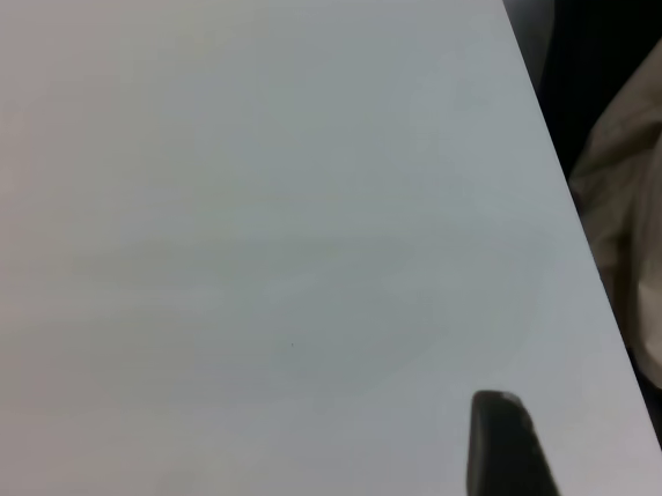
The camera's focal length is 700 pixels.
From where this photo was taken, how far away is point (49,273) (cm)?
It's about 53.3 cm away.
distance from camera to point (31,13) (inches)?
It's roughly 26.6 in from the lens.
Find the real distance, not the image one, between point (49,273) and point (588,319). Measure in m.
Best guess: 0.406 m.
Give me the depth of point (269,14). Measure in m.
0.690 m.
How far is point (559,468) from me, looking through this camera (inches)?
18.7 in from the camera.
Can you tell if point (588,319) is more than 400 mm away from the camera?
Yes.
